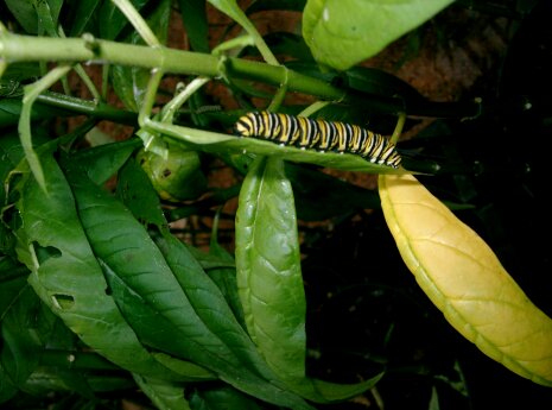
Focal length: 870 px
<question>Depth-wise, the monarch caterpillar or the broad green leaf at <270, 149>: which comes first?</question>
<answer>The broad green leaf is the nearer one.</answer>
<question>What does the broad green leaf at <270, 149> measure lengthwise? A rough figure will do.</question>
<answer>My estimate is 2 inches.</answer>
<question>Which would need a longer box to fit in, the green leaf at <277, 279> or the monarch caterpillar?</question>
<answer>The green leaf, at its longest.</answer>
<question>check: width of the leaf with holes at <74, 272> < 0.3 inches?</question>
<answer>Nope</answer>
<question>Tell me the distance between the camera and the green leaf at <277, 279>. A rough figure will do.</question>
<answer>9 inches from the camera.</answer>
